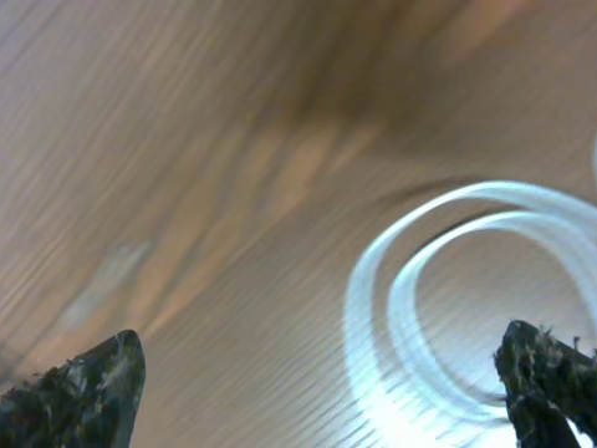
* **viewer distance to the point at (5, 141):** 27.3 centimetres.
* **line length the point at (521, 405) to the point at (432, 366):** 10.8 centimetres.
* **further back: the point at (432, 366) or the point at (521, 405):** The point at (432, 366).
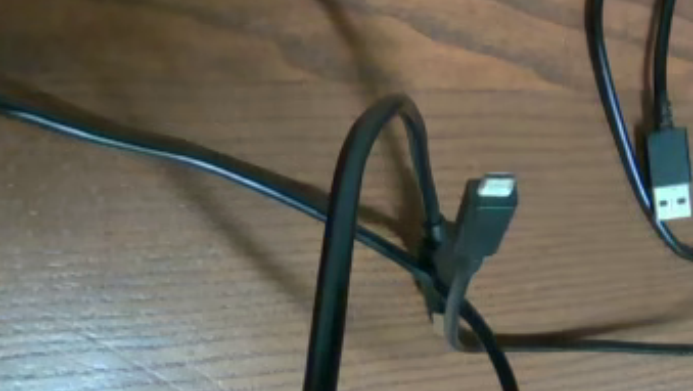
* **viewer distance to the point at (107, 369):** 17.7 centimetres.
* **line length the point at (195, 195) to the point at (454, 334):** 10.0 centimetres.
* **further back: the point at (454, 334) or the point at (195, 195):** The point at (454, 334).
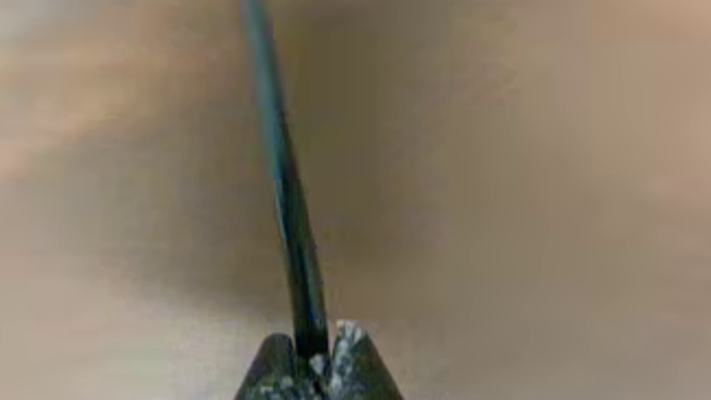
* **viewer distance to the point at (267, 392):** 8.5 centimetres.
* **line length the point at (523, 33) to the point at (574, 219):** 4.9 centimetres.
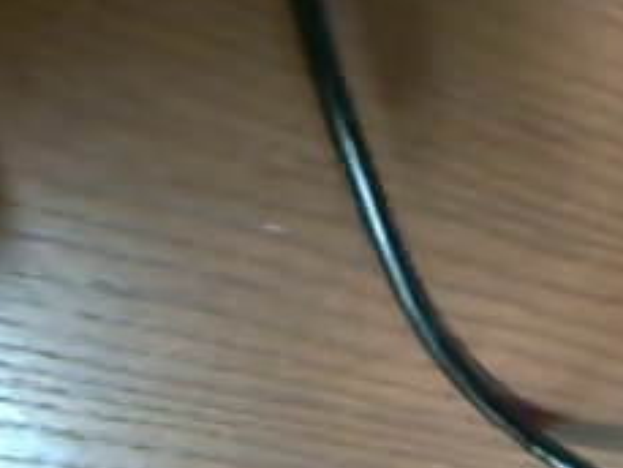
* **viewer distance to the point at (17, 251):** 12.0 centimetres.
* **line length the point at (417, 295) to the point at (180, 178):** 4.5 centimetres.
